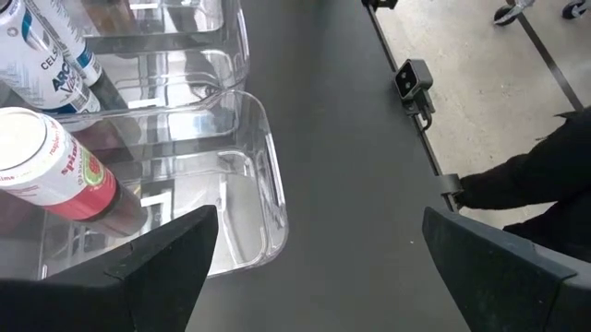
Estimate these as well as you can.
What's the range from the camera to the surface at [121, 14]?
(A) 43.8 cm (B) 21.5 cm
(A)
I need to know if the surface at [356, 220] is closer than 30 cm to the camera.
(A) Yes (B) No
(B)
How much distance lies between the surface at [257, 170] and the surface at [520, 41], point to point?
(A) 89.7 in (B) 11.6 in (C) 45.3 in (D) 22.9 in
(A)
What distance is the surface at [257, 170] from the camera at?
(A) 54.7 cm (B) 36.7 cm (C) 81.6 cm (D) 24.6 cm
(B)
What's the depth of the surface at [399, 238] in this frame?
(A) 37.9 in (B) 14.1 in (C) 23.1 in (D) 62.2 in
(B)
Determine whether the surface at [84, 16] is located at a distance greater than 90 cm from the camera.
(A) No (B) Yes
(A)
